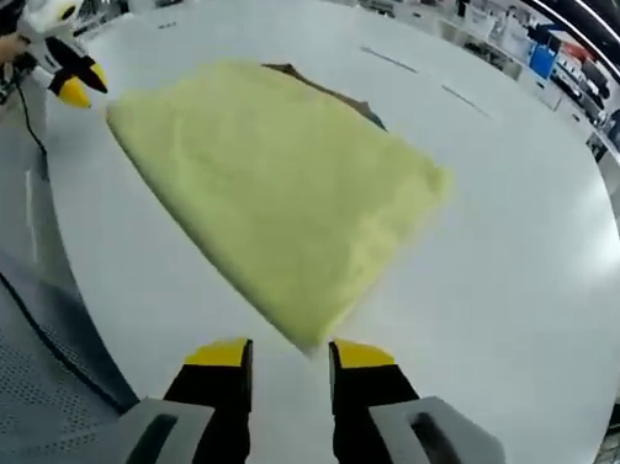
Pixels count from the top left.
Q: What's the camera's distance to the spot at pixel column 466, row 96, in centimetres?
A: Roughly 36.8 centimetres.
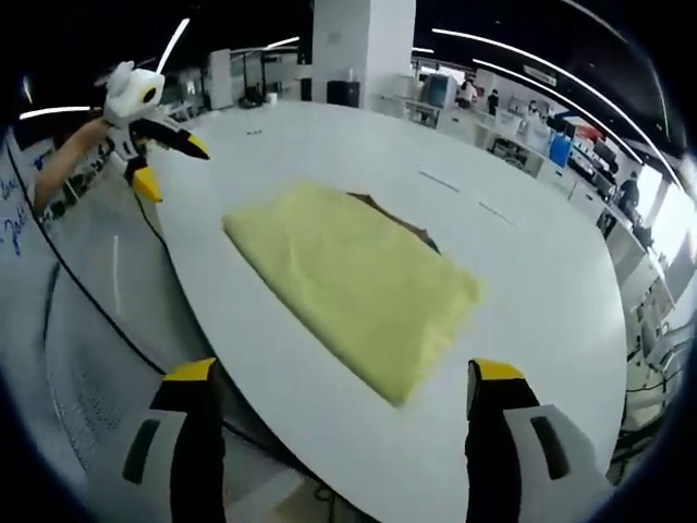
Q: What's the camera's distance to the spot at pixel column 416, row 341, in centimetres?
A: Roughly 22.9 centimetres.
